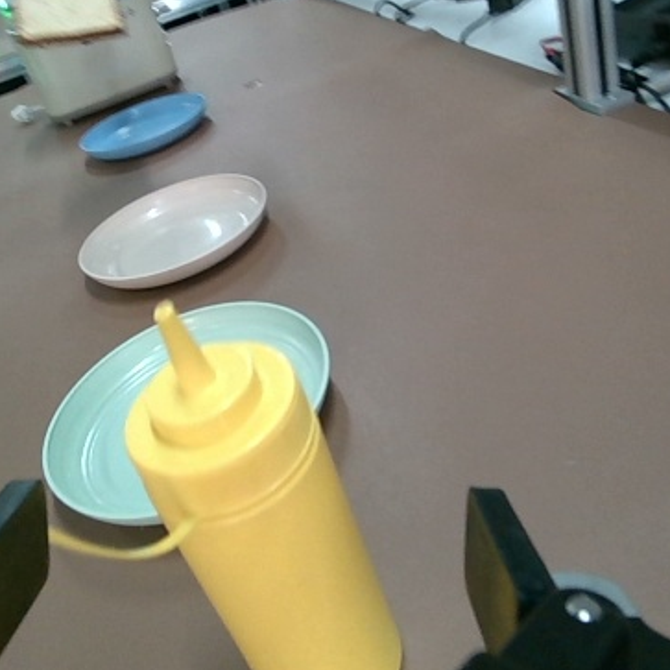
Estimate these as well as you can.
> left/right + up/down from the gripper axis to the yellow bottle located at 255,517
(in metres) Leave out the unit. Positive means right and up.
-0.006, -0.034
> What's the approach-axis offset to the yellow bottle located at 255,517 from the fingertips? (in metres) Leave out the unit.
0.058
